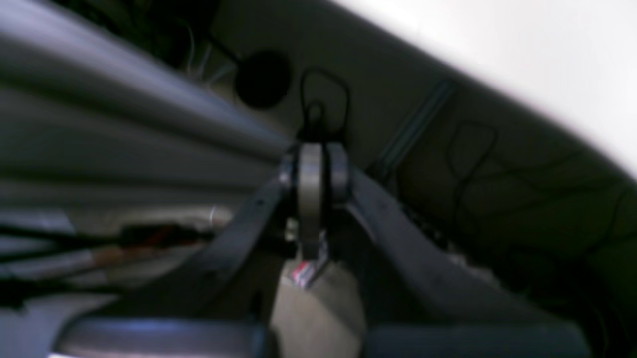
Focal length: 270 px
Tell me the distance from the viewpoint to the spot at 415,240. About 6.7 centimetres.
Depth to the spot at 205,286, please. 5.4 centimetres or so.
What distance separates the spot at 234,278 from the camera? Depth: 5.8 centimetres.
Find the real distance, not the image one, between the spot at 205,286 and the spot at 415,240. ~4.8 centimetres
